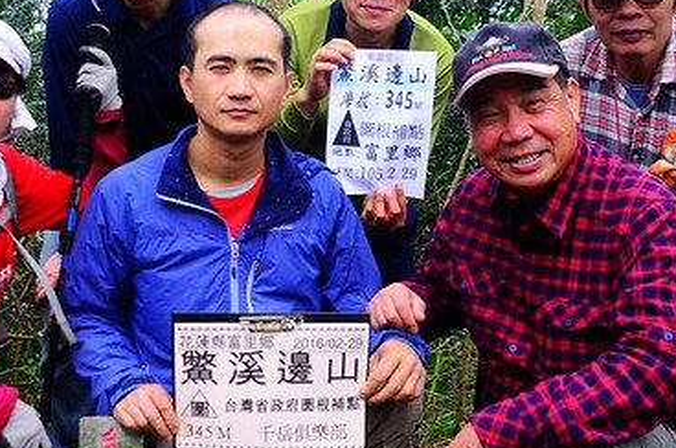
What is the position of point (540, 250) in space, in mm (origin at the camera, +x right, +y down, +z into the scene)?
(630, 87, 3174)

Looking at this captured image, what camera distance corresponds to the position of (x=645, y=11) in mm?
3734

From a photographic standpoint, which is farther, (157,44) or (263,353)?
(157,44)

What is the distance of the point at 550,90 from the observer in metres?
3.07

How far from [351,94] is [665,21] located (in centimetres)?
116

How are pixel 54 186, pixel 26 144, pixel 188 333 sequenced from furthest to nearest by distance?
pixel 26 144, pixel 54 186, pixel 188 333

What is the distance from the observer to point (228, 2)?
332cm

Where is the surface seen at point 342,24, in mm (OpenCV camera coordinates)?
(11, -831, 4106)

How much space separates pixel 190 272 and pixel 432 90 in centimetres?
134

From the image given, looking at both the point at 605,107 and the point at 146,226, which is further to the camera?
the point at 605,107

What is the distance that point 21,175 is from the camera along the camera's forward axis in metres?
3.47

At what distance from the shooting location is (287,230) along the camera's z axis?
326cm

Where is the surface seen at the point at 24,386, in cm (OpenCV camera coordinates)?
(-170, 89, 505)

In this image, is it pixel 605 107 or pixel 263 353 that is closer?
pixel 263 353

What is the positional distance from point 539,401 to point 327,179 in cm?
107

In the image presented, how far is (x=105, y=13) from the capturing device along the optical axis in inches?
148

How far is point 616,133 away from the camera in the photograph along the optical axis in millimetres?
3832

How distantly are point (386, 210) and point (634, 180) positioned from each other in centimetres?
109

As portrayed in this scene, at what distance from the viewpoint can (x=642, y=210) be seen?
3.05m

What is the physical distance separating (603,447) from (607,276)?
510mm

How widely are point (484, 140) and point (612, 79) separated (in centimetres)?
100

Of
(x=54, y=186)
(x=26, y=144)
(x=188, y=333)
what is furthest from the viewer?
(x=26, y=144)

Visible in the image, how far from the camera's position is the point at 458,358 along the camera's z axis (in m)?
7.50
